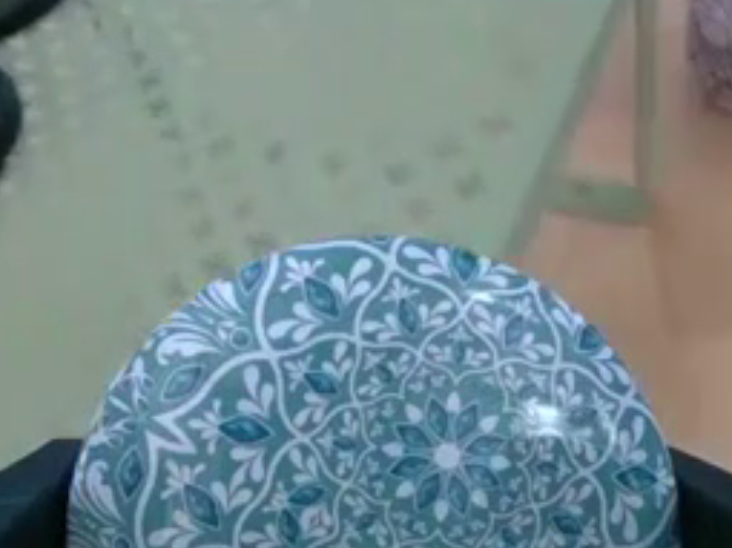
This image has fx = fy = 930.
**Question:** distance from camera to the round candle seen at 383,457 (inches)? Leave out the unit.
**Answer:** 3.6

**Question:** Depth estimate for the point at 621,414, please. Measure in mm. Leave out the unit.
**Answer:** 95

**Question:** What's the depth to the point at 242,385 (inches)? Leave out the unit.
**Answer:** 3.5

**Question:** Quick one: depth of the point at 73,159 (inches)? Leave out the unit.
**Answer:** 9.4

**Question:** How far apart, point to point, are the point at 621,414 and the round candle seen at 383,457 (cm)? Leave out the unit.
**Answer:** 2.4

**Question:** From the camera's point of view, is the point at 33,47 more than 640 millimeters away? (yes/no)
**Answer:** No.

